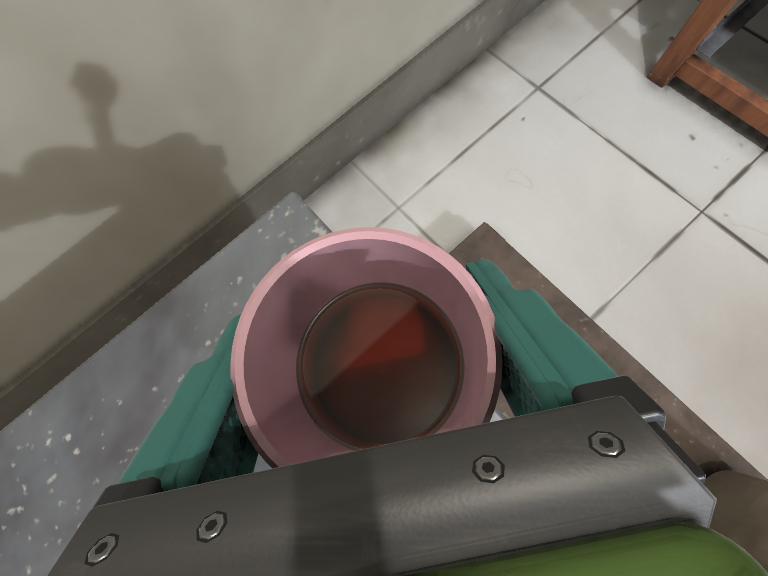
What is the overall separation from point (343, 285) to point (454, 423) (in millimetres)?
69

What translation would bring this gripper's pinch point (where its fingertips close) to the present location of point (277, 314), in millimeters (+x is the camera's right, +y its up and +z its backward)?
(-30, 3, 21)

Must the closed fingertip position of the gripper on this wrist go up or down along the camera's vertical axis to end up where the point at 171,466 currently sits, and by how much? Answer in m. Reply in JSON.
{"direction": "down", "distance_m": 0.028}

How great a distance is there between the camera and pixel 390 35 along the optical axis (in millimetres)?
628

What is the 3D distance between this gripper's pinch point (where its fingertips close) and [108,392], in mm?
177

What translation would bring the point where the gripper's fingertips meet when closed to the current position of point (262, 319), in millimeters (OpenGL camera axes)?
(-33, 2, 30)

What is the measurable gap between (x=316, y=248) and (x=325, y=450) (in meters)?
0.071

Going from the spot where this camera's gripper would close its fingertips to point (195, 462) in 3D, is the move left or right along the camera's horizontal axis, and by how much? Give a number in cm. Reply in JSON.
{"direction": "left", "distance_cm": 3.6}

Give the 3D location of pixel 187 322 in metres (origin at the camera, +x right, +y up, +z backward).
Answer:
(-0.119, -0.021, -0.229)

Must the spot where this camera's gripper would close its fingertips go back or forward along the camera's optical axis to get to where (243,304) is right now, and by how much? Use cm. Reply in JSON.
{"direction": "forward", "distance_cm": 7.6}

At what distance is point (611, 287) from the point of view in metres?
0.684

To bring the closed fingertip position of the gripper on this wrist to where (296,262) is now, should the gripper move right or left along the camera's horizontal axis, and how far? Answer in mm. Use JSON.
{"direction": "left", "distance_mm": 21}

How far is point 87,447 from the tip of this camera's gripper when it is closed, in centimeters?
19.1

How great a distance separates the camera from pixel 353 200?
776mm

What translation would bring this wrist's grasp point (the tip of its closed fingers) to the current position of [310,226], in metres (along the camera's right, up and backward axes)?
(-0.040, 0.051, -0.085)

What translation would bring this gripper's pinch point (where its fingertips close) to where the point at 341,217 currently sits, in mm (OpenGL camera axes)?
(-80, 155, -616)

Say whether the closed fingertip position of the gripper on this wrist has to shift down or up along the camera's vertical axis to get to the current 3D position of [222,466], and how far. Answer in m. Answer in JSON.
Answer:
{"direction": "down", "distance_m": 0.035}

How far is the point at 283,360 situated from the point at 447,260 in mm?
74

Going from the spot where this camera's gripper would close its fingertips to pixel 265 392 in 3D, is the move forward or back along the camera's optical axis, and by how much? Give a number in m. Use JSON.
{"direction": "back", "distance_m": 0.029}

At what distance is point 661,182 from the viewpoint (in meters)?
0.726
